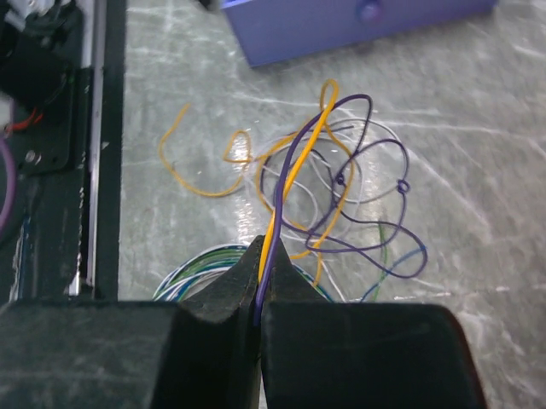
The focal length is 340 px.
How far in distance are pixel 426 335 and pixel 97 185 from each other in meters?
0.358

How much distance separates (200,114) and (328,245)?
174mm

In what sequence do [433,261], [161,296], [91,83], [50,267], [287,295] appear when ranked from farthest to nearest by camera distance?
[91,83], [50,267], [161,296], [433,261], [287,295]

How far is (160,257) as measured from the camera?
297 mm

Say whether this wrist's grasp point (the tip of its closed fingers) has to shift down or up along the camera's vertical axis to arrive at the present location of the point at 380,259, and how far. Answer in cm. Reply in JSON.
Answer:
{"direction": "down", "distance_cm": 2.6}

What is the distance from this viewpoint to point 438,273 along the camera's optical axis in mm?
252

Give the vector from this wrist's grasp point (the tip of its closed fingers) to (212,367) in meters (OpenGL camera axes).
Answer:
(-0.005, -0.006, 0.099)

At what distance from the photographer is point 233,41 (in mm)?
334

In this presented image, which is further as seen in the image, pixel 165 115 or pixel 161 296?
pixel 165 115

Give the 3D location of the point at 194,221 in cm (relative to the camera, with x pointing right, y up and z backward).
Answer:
(-7.6, -1.6, -29.9)

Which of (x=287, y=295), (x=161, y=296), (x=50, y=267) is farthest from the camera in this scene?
(x=50, y=267)

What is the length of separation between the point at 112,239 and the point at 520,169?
1.160 feet

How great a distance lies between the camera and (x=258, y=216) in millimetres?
288

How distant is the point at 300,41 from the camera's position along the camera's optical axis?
0.972 feet

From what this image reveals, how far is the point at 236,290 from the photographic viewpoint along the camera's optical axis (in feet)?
0.282

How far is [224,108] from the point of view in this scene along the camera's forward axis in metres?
0.319

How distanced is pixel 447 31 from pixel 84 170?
0.365 metres

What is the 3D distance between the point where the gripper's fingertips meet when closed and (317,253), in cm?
13.0

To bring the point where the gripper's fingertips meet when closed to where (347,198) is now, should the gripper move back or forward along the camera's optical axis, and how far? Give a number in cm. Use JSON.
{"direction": "forward", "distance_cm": 12.8}

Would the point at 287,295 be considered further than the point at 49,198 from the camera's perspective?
No

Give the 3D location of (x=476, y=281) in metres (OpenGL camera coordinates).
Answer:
(0.145, -0.058, -0.246)

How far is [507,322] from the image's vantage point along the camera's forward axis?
0.775 feet

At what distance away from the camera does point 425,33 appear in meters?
0.297

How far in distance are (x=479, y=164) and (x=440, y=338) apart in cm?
27.6

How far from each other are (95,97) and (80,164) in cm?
7.7

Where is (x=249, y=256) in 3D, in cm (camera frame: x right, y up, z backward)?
(-1.0, -1.8, -11.5)

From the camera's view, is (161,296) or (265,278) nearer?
(265,278)
